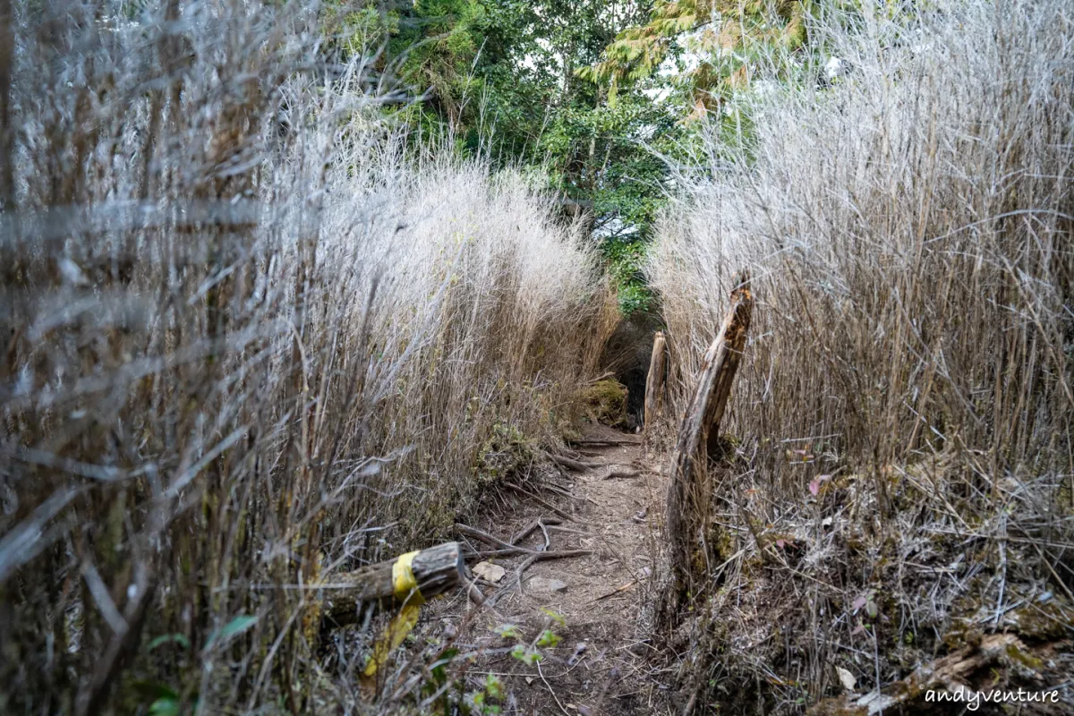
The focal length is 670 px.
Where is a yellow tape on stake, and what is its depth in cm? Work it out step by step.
Position in the image: (404, 613)
Edges: (371, 676), (417, 553)
Size in the image = sqrt((417 - 371)^2 + (676 - 553)^2) = 131 px
Actual size ≈ 28.0 cm
Distance = focal length * actual size / size in the image = 670 * 28.0 / 131 = 143.2 cm
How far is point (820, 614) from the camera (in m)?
1.83
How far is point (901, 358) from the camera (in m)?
1.90
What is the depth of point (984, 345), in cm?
186.9
